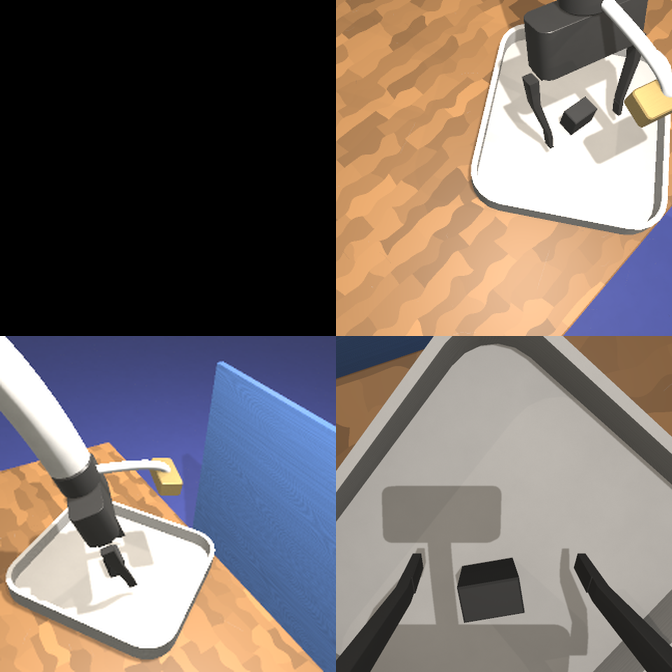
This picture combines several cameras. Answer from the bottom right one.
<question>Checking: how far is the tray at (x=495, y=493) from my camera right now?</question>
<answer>175 mm.</answer>
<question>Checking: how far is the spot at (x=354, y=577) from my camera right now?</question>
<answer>174 mm.</answer>
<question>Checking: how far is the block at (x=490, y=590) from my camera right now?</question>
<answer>145 mm.</answer>
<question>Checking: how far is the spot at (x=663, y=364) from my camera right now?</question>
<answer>176 mm.</answer>
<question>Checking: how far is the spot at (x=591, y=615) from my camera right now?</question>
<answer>195 mm.</answer>
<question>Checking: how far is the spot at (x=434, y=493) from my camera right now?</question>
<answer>171 mm.</answer>
